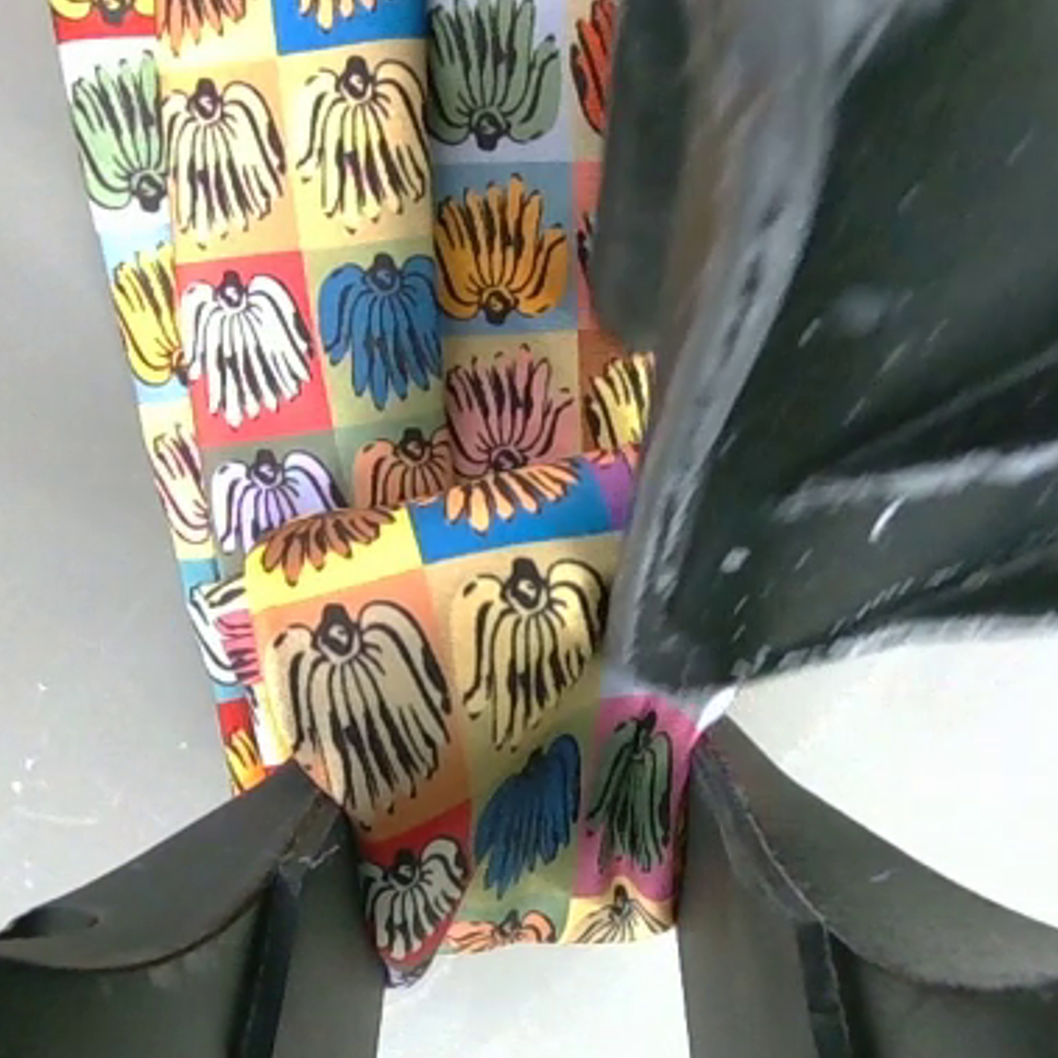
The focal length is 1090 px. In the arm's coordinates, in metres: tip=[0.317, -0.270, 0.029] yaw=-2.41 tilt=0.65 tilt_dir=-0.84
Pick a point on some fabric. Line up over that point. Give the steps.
Fabric: pixel (339, 107)
Going straight down, the gripper lands at: (532, 717)
Error right in the picture ≈ -0.022 m
Error up in the picture ≈ 0.077 m
Picture right, in the arm's axes = (cos(yaw), sin(yaw)) = (cos(-2.41), sin(-2.41)) = (-0.744, -0.668)
Picture up, in the arm's axes = (-sin(yaw), cos(yaw)) = (0.668, -0.744)
Move = error right * picture right + error up * picture up = -0.022 * (-0.744, -0.668) + 0.077 * (0.668, -0.744) = (0.068, -0.043) m
New position = tip + move = (0.317, -0.270) + (0.068, -0.043) = (0.385, -0.313) m
Length of the move = sqrt(0.068^2 + (-0.043)^2) = 0.080 m
Lined up before the move (within 0.02 m)? 0.080 >= 0.02, so no
